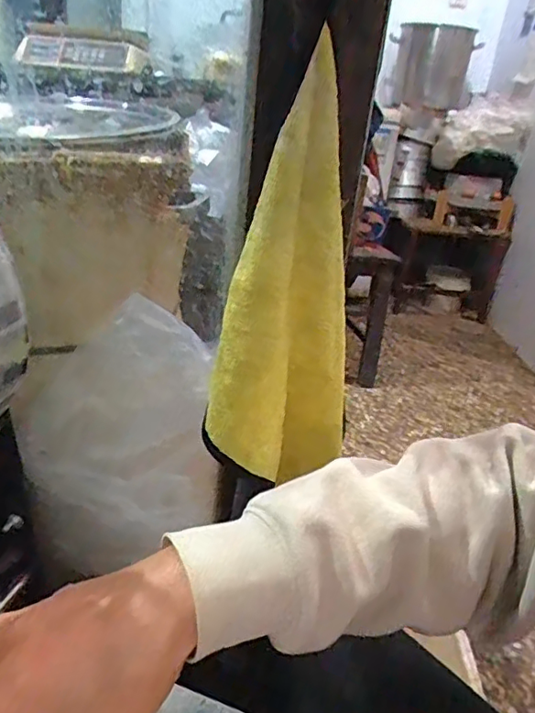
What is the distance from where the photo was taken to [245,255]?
0.384 m

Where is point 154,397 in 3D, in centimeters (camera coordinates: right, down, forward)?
(-10.9, 3.9, 53.8)

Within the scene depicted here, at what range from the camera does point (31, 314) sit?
1.666 ft

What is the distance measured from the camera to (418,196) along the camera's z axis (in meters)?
2.586

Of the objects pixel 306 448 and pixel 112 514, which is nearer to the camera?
pixel 306 448

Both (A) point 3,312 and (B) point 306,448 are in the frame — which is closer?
(A) point 3,312

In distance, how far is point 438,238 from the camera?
270.5 centimetres

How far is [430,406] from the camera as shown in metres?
1.868

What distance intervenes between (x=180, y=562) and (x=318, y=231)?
23.0cm

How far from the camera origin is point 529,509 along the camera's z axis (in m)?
0.348

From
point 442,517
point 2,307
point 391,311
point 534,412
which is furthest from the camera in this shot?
point 391,311

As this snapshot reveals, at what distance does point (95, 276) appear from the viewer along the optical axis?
532mm

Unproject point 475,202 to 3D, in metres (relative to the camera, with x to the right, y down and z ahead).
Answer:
(0.963, -0.713, 2.587)

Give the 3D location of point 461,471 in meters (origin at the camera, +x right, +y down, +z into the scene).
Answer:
(0.131, 0.078, 0.380)

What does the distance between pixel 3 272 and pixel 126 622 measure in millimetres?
186

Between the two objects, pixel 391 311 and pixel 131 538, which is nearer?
pixel 131 538

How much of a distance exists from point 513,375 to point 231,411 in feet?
6.776

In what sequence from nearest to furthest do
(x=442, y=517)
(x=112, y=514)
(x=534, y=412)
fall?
(x=442, y=517)
(x=112, y=514)
(x=534, y=412)

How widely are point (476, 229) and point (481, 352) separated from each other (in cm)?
67.8

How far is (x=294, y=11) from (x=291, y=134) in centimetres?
7.4

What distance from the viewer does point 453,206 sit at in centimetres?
254.0

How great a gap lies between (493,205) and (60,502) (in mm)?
2582

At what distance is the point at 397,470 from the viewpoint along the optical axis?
1.256ft
